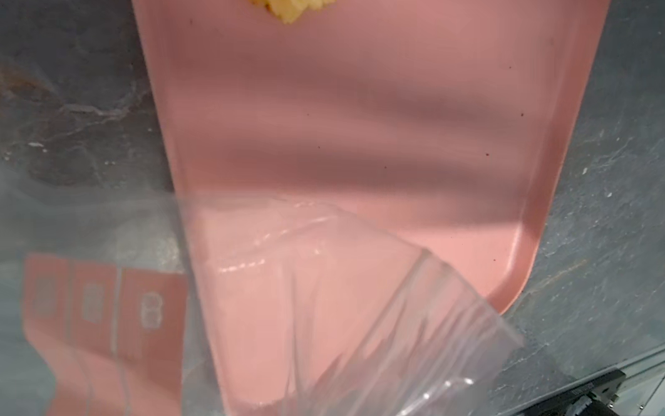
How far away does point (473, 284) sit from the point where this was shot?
29cm
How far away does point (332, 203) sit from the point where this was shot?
20cm
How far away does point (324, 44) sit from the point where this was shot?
17cm
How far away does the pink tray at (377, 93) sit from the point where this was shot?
19cm
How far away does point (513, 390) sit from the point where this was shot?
41cm
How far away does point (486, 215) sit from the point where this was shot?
26cm
